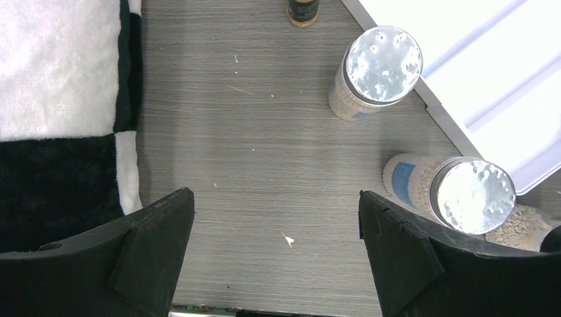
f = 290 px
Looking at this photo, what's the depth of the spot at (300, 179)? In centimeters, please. 36.9 centimeters
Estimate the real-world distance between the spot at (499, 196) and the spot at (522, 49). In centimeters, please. 23.9 centimeters
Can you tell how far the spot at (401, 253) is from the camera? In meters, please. 0.097 meters
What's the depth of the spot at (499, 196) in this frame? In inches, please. 8.2 inches
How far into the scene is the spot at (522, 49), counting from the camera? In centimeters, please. 33.5 centimeters
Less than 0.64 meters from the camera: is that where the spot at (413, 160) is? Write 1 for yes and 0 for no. 1
